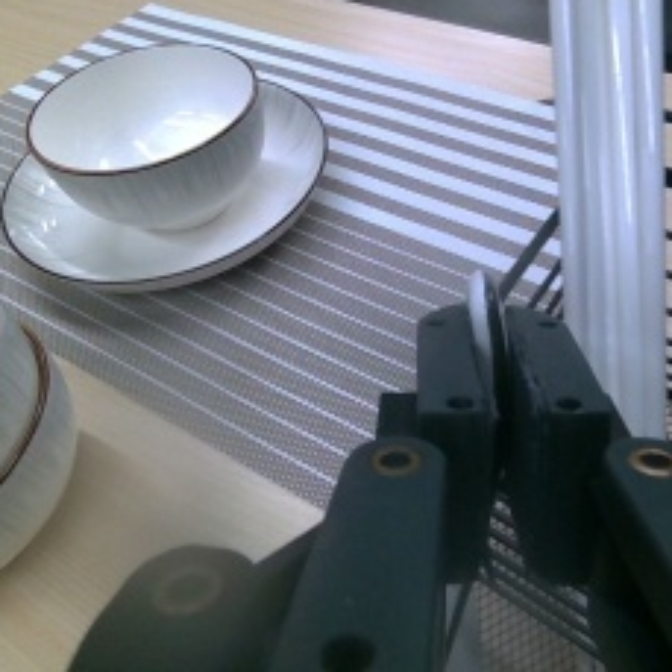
Which way should the camera turn, right or left, for the small glossy white bowl at column 145, row 127 to still be visible after whatever is at the centre of the current view has left the frame?
Answer:
left
After a vertical flip (top swapped with bottom), which half of the image would the small glossy white bowl at column 145, row 127 be in, right or left?
Answer:
left
If the camera swivels sideways, in which direction, left or right, does the white plate at column 101, row 253 get centred before it is lost?
Answer:
left
Suppose the picture is shown in a mirror. Does the white plate at column 101, row 253 then appear on the right?
Answer:
yes
